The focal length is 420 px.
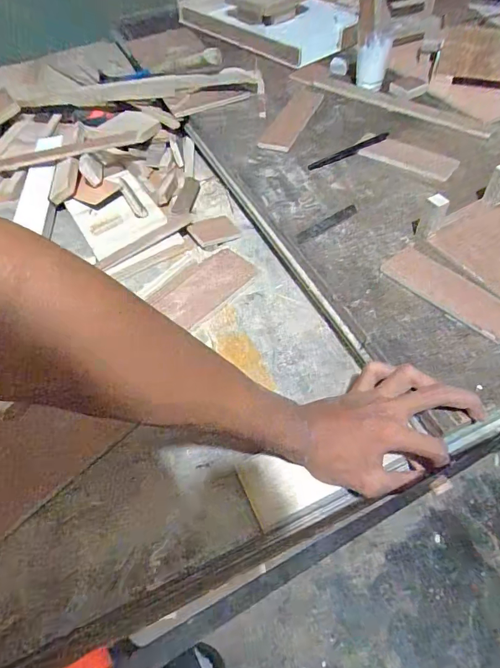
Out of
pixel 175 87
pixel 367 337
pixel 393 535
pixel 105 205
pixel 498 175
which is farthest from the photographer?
pixel 393 535

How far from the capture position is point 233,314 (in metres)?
0.519

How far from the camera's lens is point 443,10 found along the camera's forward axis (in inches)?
33.67

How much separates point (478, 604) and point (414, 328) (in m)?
0.911

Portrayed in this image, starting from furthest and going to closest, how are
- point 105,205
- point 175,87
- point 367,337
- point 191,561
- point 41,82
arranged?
point 41,82
point 175,87
point 105,205
point 367,337
point 191,561

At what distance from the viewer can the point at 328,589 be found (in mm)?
1021

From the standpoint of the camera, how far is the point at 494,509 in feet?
3.613

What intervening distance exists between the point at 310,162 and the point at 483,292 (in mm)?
302

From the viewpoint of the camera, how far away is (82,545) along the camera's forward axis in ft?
1.223

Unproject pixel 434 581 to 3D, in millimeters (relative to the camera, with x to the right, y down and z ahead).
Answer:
(445, 597, 1008)

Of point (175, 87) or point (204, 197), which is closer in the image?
point (204, 197)

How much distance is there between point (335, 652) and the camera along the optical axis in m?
0.937

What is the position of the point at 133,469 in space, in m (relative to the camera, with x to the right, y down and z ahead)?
(-0.114, 0.132, 0.409)

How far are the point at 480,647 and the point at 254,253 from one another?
1.020 metres

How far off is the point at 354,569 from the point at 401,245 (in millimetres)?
870

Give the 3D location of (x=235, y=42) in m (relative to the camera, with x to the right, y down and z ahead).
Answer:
(-0.030, -0.597, 0.858)

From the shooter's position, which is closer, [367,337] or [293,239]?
[367,337]

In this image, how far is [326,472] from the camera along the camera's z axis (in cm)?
35.4

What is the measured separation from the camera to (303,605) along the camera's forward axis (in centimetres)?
101.1

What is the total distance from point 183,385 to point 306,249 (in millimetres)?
307

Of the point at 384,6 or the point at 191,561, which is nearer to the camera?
the point at 191,561

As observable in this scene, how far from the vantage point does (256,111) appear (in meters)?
0.696

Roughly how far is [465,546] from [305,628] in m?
0.443
